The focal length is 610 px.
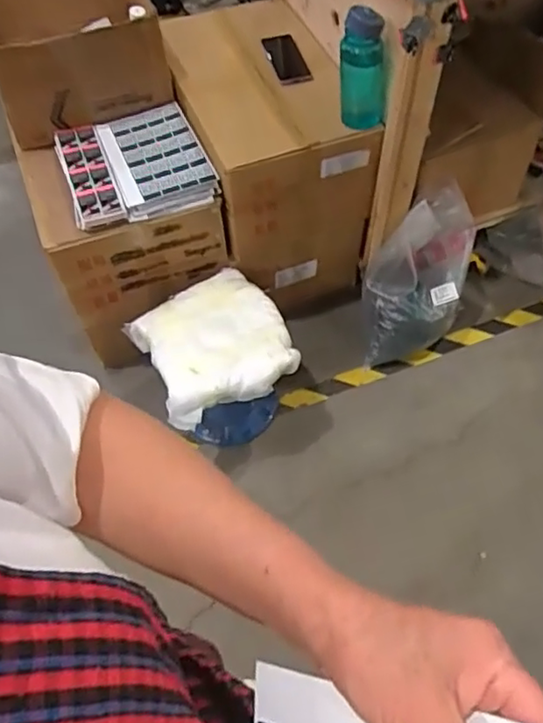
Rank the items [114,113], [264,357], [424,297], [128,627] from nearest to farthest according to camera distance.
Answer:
[128,627], [264,357], [114,113], [424,297]

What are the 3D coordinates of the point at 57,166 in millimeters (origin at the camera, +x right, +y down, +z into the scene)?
(-435, -403, 1264)

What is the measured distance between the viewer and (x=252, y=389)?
117.5cm

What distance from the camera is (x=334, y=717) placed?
0.296m

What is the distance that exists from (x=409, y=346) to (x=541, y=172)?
0.702m

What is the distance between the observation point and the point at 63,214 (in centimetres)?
120.5

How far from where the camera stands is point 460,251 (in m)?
1.423

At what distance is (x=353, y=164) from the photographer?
1.257 m

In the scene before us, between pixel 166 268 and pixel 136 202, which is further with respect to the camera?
pixel 166 268

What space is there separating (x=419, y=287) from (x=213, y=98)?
66.0 centimetres

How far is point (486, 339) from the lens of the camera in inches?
62.44

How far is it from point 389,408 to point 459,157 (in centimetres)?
61.8

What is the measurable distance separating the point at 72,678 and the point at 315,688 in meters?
0.136

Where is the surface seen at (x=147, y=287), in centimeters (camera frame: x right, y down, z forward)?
(-26.8, -16.7, 135.7)

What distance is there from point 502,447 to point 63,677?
1.322 m

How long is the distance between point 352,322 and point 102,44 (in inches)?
32.99

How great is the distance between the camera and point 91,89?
1.267 meters

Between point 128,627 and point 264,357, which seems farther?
point 264,357

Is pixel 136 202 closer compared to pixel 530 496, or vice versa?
pixel 136 202

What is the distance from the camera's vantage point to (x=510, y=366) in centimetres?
152.5

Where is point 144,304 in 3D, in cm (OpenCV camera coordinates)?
(-27.7, -13.2, 137.2)

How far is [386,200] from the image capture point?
53.72 inches

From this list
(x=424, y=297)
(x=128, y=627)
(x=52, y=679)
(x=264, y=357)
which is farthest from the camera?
(x=424, y=297)
